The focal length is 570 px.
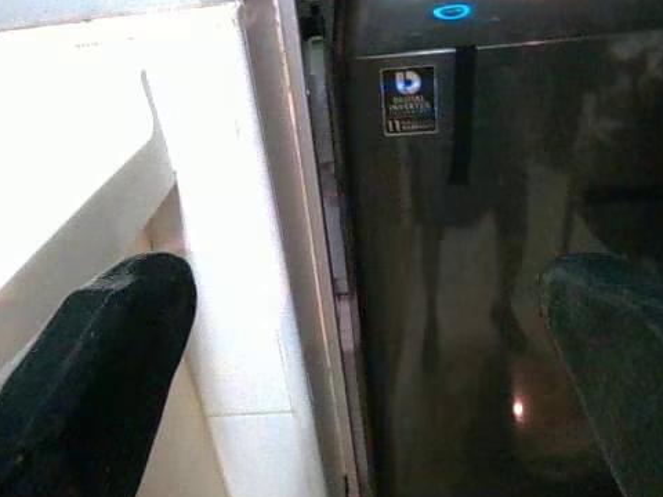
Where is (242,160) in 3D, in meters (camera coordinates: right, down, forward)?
(-0.055, -0.054, 0.343)

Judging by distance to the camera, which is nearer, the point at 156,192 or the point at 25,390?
the point at 25,390

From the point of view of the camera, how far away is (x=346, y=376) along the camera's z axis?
0.652m

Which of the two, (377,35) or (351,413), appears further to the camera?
(351,413)

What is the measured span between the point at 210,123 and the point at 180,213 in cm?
6.4

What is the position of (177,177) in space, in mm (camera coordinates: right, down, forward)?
(-94, -44, 339)

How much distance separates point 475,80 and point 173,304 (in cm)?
42.6

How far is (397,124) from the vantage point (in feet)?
1.601

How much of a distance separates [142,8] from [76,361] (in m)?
0.293

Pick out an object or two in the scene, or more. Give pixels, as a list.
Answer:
- white counter (60,191)

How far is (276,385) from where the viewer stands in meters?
0.456

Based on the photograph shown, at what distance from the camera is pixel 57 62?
0.998 ft

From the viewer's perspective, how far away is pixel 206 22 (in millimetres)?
299

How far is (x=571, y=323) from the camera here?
0.094 meters

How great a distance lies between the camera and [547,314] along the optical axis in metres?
0.105

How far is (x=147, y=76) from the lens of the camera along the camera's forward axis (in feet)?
1.007

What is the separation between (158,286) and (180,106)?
0.252 m

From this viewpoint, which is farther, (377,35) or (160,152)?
(377,35)
